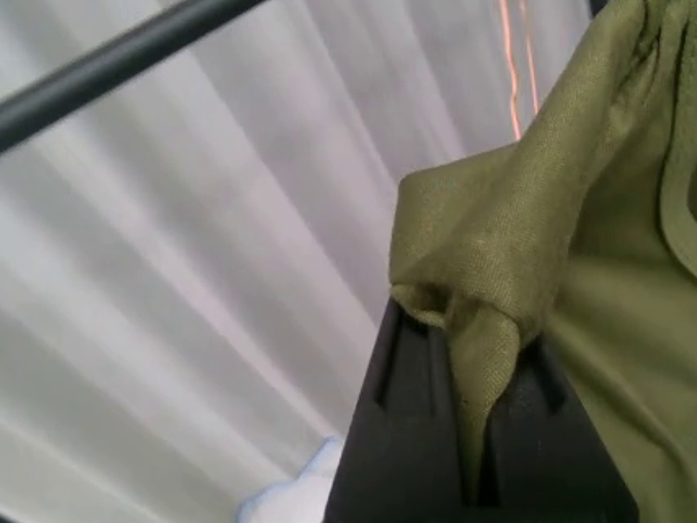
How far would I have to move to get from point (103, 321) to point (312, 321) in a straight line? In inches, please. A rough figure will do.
17 in
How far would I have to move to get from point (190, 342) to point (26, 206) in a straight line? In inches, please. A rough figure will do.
16 in
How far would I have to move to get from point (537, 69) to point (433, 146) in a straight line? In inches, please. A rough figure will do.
13 in
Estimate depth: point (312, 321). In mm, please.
1252 mm
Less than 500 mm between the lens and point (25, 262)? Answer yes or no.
no
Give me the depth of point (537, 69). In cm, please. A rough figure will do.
121 cm
